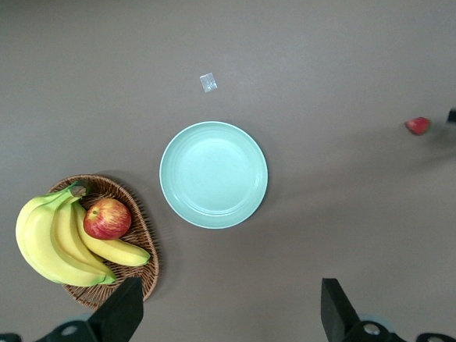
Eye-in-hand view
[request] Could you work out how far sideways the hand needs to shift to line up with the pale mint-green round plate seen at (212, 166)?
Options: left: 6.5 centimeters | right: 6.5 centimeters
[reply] left: 6.5 centimeters
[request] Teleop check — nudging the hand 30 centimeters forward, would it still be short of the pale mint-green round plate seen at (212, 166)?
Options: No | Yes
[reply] Yes
